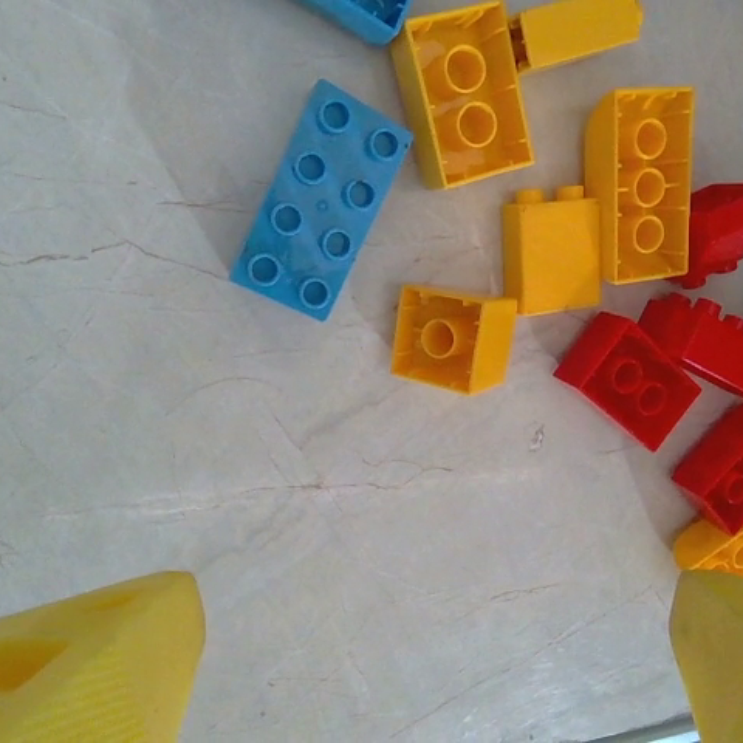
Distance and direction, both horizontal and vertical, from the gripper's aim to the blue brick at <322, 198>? Adjust 3cm to the left and 4cm up.
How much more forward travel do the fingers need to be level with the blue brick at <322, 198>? 11cm along the approach axis.
